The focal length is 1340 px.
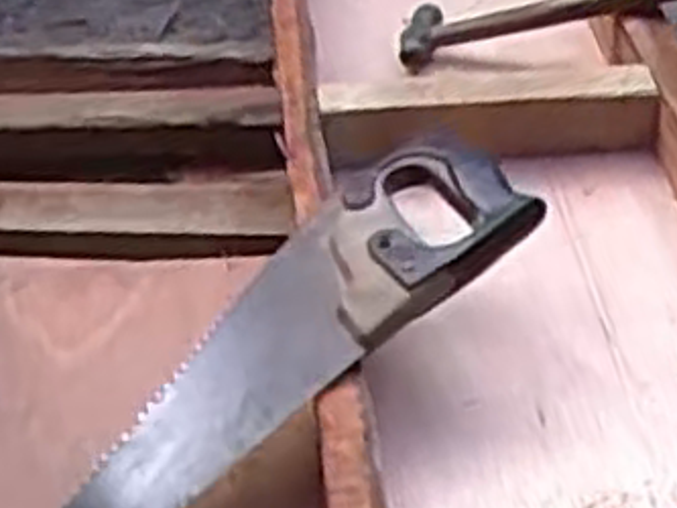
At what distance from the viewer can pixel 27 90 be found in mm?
1357

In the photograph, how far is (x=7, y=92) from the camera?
1.360 metres

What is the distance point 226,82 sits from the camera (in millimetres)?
1357

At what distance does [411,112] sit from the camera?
0.970m

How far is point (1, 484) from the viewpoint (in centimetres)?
77.4

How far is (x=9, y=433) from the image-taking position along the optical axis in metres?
0.806

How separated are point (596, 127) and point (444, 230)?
0.464 feet

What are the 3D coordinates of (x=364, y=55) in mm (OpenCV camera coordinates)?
(23, -175, 1171)

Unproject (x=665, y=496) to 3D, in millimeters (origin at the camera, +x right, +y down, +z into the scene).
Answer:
(179, 132, 756)

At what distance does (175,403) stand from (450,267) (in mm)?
174

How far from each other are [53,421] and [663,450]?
35.9cm

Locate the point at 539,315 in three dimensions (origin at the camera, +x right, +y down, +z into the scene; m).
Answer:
(0.127, 0.038, 0.856)

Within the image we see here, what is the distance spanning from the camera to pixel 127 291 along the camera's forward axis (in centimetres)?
89.3

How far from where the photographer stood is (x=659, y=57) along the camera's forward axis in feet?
3.315

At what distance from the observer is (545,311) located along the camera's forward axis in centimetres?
86.2
